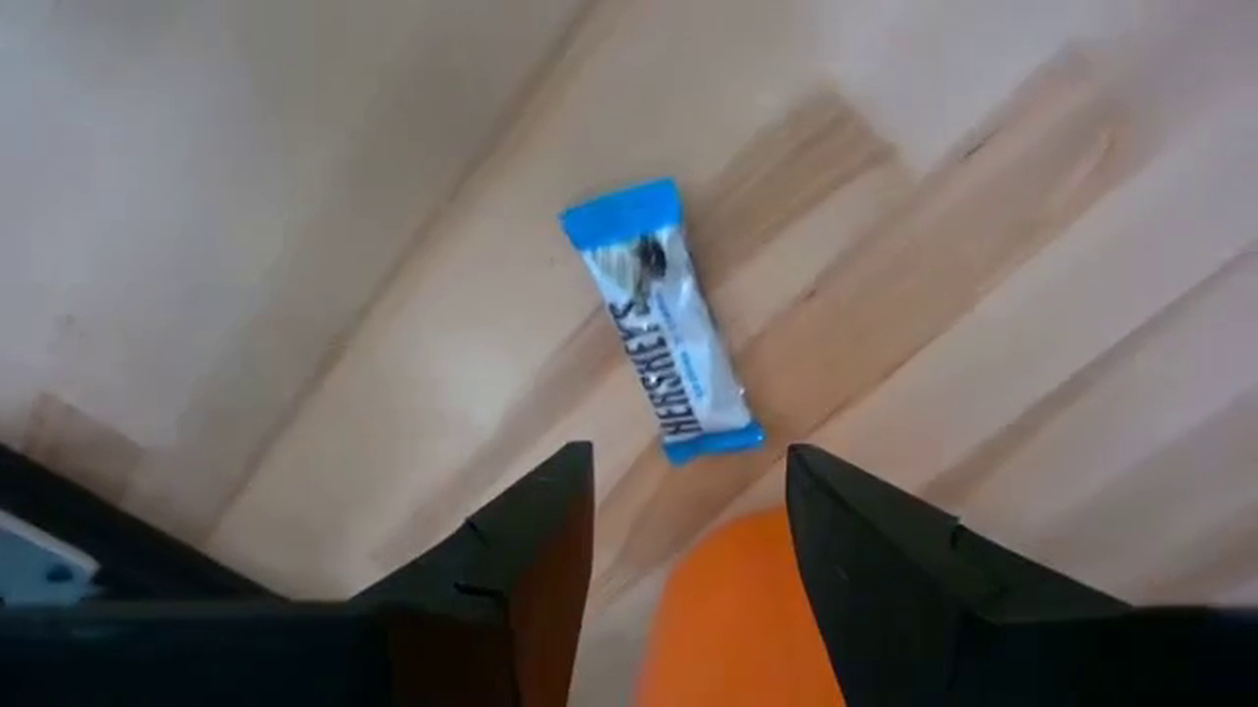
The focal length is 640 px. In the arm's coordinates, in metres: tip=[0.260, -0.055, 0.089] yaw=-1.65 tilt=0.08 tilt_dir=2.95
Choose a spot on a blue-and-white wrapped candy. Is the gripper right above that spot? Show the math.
Blue-and-white wrapped candy: pixel (659, 352)
Spot straight below the gripper: (672, 304)
Gap right in the image ≈ -0.004 m
Gap up in the image ≈ -0.016 m
Image right, in the arm's axes = (cos(yaw), sin(yaw)) = (cos(-1.65), sin(-1.65)) = (-0.079, -0.997)
Image up, in the arm's axes = (-sin(yaw), cos(yaw)) = (0.997, -0.079)
Move = gap right × image right + gap up × image up = -0.004 × (-0.079, -0.997) + (-0.016) × (0.997, -0.079) = (-0.016, 0.005) m
Target = tip + move = (0.260, -0.055) + (-0.016, 0.005) = (0.244, -0.050) m
Length of the move = √((-0.016)² + 0.005²) = 0.017 m
Lined up (within 0.02 m)? 0.017 < 0.02, so yes
